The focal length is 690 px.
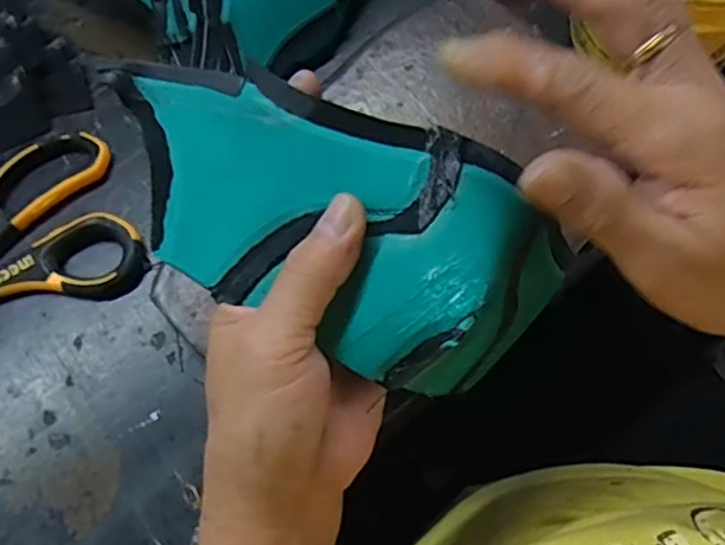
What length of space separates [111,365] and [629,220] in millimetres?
266

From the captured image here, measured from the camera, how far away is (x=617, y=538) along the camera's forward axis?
0.937 ft

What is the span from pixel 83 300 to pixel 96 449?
0.263 feet

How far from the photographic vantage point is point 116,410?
349mm

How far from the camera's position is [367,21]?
1.470 ft

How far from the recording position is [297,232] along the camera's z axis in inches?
9.88

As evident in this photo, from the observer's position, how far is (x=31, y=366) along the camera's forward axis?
14.02 inches

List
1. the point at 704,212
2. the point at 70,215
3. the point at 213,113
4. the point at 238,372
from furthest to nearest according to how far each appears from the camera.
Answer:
the point at 70,215 → the point at 213,113 → the point at 238,372 → the point at 704,212

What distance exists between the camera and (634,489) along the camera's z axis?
0.367 metres

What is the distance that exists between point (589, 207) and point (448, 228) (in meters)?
0.048

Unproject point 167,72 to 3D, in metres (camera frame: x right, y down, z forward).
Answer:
(-0.077, -0.079, 0.271)

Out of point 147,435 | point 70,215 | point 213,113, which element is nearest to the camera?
point 213,113

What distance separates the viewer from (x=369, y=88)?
0.397 m

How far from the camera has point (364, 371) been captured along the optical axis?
0.246 m

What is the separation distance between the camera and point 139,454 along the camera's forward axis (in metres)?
0.342

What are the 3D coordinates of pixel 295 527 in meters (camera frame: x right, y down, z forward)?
(-0.024, 0.093, 0.249)

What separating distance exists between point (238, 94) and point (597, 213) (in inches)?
5.41

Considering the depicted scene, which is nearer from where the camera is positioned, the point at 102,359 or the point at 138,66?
the point at 138,66

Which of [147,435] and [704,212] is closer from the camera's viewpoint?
[704,212]

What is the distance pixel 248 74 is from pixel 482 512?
0.259 meters

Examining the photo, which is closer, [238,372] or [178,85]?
[238,372]

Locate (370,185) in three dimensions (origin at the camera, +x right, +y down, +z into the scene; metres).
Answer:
(0.003, -0.031, 0.245)

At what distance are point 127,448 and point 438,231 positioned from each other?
0.676 feet
